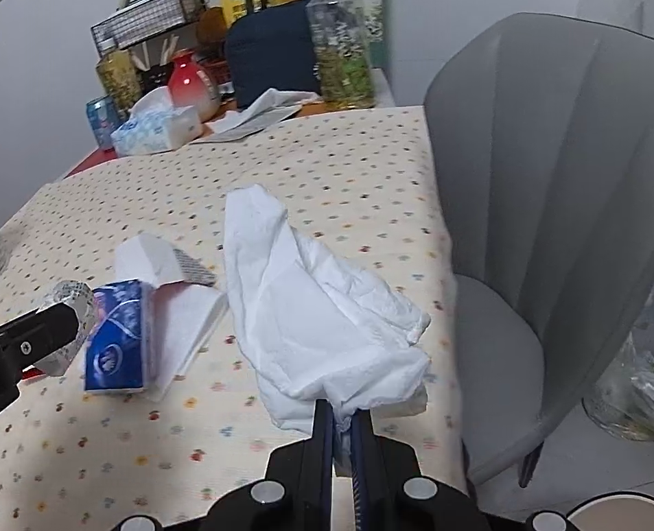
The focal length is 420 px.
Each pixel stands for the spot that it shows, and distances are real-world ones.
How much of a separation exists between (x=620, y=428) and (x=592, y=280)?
66.7cm

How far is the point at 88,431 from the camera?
227mm

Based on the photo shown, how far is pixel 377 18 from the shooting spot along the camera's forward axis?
0.840 meters

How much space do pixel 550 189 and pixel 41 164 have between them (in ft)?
4.771

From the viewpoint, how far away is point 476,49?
0.583 metres

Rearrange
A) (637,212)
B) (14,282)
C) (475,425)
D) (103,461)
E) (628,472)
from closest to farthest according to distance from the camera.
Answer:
(103,461), (637,212), (14,282), (475,425), (628,472)

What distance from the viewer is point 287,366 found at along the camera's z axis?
0.435 feet

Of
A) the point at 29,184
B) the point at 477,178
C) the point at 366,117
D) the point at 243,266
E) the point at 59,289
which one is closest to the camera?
the point at 243,266

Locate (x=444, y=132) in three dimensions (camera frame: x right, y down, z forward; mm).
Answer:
(188, -218, 642)

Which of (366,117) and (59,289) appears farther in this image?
(366,117)

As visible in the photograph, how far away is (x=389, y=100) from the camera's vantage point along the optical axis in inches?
26.62

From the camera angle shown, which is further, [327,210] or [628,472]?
[628,472]

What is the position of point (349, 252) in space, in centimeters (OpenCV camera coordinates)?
(1.8, -1.0, 32.9)

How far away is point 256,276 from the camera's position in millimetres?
157

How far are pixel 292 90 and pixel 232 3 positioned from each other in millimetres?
295

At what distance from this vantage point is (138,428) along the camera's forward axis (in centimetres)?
22.5

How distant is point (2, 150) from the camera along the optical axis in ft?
3.739

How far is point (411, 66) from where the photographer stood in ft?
3.180

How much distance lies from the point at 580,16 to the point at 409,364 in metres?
1.134

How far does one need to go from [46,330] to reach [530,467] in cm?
87.7

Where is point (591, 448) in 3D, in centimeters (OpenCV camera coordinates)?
(63.8, 42.7, 79.8)

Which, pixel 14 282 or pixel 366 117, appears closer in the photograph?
pixel 14 282

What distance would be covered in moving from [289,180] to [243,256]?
311 mm
